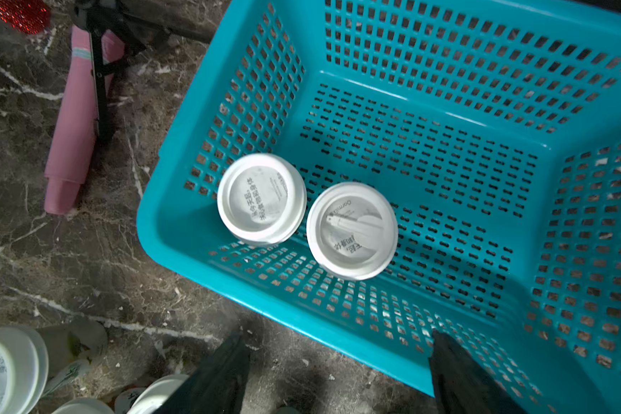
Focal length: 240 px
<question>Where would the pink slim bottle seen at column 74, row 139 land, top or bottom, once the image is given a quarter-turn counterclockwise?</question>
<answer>bottom</answer>
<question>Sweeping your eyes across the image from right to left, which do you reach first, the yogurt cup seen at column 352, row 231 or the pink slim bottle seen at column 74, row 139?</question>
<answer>the yogurt cup</answer>
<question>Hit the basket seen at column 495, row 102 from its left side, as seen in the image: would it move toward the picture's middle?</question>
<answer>no</answer>
